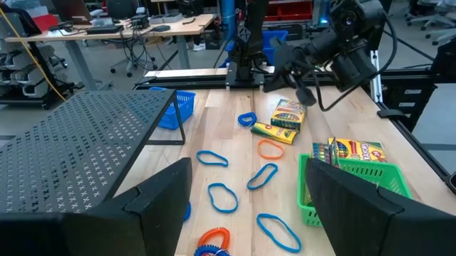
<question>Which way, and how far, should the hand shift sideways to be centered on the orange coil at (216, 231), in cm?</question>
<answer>left 3.2 centimeters</answer>
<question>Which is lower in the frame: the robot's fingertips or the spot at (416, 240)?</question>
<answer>the spot at (416, 240)</answer>
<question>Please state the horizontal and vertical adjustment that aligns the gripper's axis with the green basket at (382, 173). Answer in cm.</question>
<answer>right 24.0 centimeters, down 14.1 centimeters</answer>
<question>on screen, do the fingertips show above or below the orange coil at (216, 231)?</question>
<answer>above</answer>
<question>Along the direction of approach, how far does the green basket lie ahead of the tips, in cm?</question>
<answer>23.3 centimeters</answer>
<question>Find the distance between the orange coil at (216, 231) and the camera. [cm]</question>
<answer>35.2 centimeters</answer>
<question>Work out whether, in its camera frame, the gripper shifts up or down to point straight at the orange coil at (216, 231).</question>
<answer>down</answer>
